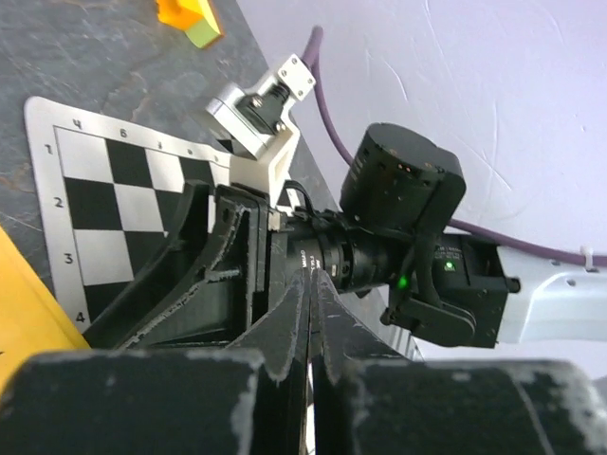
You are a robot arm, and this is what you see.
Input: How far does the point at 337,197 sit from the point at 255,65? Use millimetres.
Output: approximately 238 mm
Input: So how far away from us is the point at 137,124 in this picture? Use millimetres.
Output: approximately 348 mm
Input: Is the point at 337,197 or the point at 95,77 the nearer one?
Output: the point at 95,77
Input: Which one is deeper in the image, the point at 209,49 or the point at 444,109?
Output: the point at 444,109
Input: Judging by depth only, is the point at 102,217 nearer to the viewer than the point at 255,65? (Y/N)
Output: Y
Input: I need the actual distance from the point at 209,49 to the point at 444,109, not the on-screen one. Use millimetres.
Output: approximately 337 mm
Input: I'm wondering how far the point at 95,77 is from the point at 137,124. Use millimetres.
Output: approximately 46 mm
